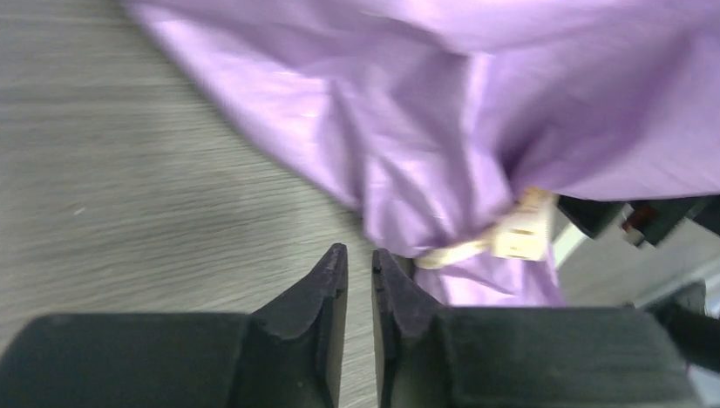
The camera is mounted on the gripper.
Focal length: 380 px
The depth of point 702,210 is 0.187 m.
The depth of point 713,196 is 0.179 m.
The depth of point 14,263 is 0.156 m.
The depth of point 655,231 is 0.197 m.
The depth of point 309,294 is 0.090 m.
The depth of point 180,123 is 0.180 m.
